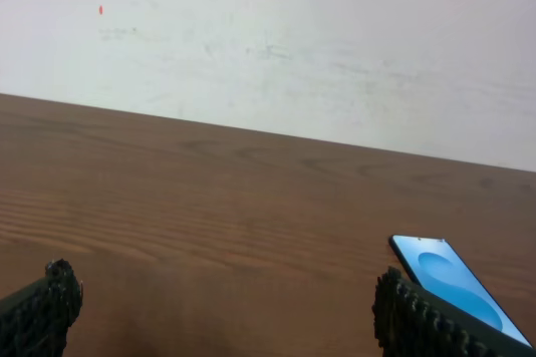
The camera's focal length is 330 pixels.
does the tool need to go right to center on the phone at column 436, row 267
Yes.
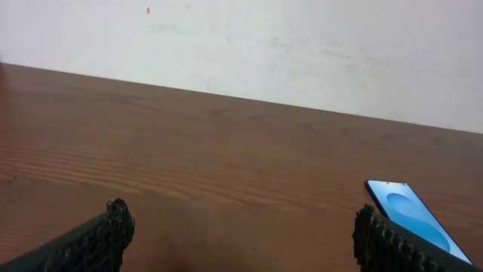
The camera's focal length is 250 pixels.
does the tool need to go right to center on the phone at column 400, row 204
Yes.
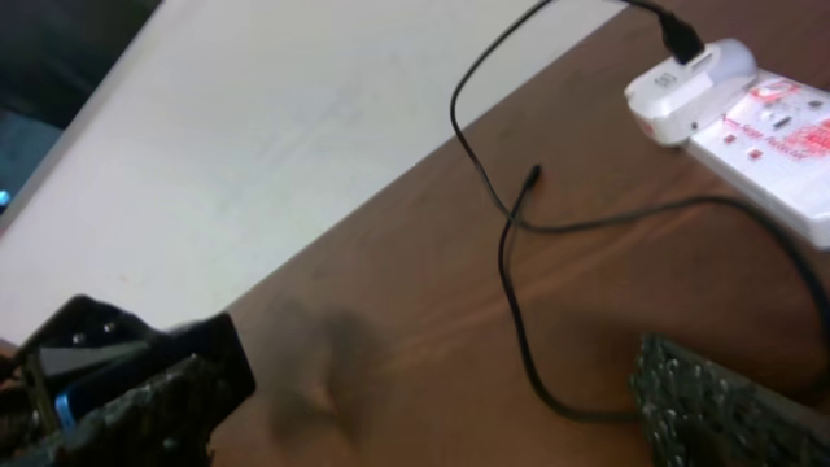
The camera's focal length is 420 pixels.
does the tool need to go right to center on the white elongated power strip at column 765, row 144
Yes.
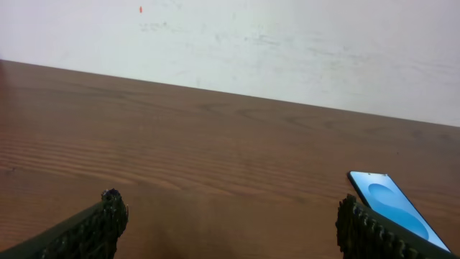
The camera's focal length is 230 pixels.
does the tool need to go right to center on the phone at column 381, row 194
Yes.
